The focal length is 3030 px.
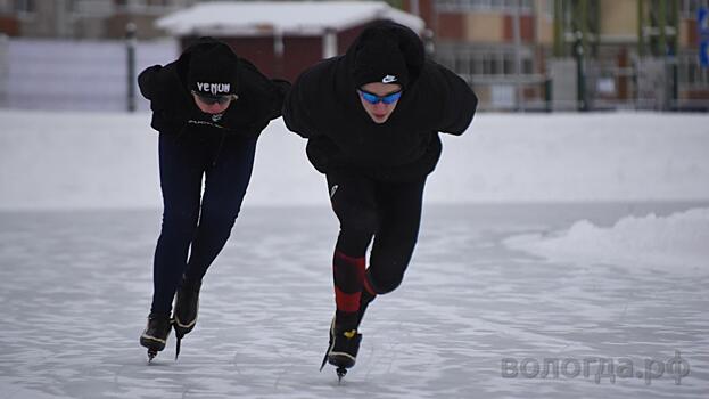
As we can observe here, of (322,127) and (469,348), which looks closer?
(322,127)

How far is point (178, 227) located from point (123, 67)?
54430mm

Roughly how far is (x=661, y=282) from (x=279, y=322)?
188 inches

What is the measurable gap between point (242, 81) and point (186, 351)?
6.15 ft

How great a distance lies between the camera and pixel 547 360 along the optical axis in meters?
14.3

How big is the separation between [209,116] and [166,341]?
1682mm

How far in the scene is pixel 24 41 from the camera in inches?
2589

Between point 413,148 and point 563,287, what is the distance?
8.47 m

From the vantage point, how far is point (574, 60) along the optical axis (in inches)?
2537

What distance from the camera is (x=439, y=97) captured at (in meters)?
12.8

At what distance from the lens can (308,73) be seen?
13.2 metres

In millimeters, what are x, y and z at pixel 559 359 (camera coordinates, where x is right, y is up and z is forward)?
(971, -758, 14367)

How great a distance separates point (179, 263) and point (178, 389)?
1.58 m

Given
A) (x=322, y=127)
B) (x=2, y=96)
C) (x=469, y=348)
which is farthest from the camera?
(x=2, y=96)

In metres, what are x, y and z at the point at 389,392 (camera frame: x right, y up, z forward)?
(0.15, -0.80, 12.62)

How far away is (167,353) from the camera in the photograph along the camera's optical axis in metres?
15.2

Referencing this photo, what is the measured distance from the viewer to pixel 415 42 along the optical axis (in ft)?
41.3

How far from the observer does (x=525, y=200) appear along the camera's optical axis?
43375 millimetres

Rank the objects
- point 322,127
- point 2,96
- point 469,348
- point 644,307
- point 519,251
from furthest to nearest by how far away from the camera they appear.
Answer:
1. point 2,96
2. point 519,251
3. point 644,307
4. point 469,348
5. point 322,127

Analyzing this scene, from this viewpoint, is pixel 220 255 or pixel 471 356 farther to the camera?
pixel 220 255

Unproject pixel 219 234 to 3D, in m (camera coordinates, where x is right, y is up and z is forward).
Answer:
(-0.66, -0.17, 14.70)

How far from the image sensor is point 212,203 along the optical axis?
1453cm

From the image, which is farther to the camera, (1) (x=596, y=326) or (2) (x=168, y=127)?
(1) (x=596, y=326)
